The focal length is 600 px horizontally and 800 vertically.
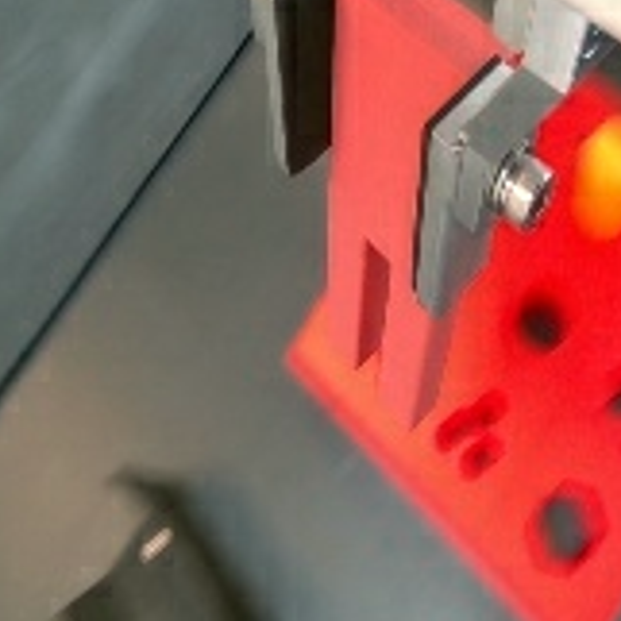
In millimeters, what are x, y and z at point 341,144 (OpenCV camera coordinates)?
(8, -31, 153)

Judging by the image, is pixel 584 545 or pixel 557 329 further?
pixel 557 329

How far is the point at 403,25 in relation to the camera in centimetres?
12.1

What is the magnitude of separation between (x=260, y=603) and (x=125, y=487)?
11.5 centimetres

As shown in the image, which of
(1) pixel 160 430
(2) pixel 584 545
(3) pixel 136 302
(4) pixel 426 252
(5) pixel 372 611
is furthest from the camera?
(3) pixel 136 302

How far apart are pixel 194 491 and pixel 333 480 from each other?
0.112m

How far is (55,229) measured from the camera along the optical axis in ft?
1.729

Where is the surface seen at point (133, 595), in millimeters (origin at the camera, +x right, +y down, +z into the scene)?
(-134, 162, 461)

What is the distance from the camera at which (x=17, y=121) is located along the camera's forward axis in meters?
0.505

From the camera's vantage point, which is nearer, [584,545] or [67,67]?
[584,545]

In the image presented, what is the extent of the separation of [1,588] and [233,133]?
13.52 inches

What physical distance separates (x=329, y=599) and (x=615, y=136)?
29.0cm

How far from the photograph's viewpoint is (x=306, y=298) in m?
0.473

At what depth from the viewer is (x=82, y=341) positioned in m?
0.531

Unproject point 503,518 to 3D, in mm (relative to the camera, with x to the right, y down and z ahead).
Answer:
(115, 93, 350)

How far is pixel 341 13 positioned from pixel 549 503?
31.2 centimetres

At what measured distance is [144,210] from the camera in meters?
0.538

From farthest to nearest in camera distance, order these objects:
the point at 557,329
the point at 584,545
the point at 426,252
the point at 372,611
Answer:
the point at 372,611 → the point at 557,329 → the point at 584,545 → the point at 426,252

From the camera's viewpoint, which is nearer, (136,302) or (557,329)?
(557,329)

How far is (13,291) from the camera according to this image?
527mm

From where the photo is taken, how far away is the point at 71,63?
1.664 feet

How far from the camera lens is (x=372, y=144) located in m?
0.142

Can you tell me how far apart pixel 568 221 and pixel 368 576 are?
0.224 metres
